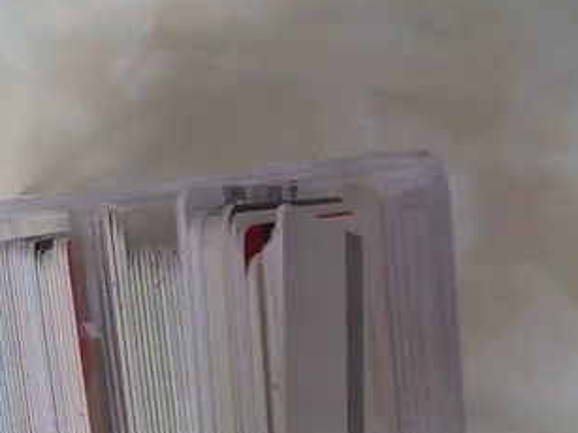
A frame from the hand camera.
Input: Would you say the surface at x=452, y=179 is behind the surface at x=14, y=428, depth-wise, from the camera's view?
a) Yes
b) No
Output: a
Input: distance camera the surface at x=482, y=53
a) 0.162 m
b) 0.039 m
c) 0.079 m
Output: a
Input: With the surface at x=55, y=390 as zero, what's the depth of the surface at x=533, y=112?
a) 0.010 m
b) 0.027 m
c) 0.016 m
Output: b
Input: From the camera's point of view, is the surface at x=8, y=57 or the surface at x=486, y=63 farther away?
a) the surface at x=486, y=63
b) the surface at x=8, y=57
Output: b
